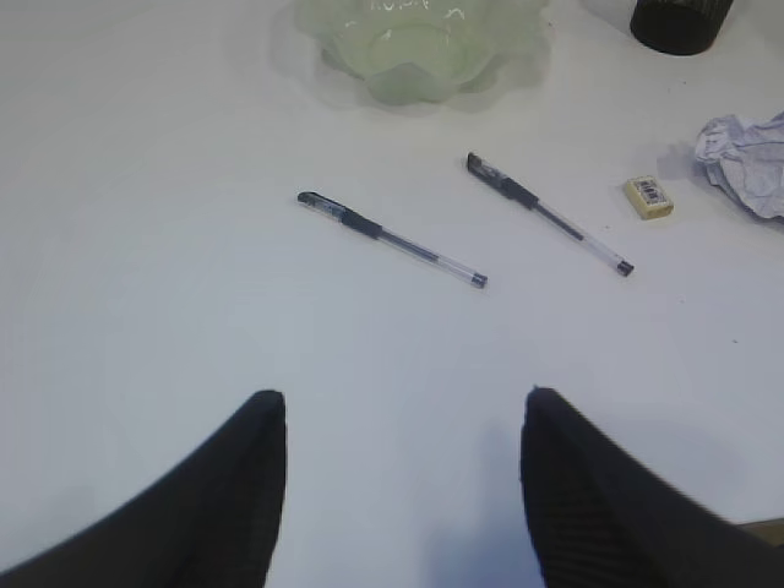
**How far is the fingertip position from the pen at (478, 165) in m?**
about 0.367 metres

